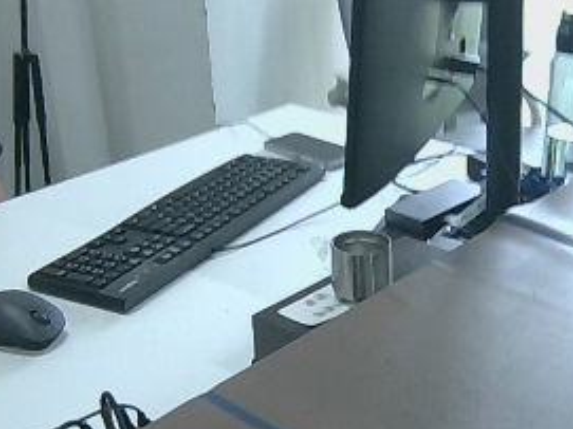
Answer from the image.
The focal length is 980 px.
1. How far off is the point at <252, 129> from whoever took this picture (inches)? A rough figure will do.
It's about 63in away.
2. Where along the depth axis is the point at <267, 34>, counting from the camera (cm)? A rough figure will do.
It's about 247cm away.
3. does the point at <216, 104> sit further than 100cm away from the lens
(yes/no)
yes
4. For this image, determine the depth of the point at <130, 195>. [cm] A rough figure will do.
The depth is 138cm.
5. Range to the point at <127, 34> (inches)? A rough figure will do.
That's 98in.
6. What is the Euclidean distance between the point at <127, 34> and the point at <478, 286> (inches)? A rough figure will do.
Just about 71in.
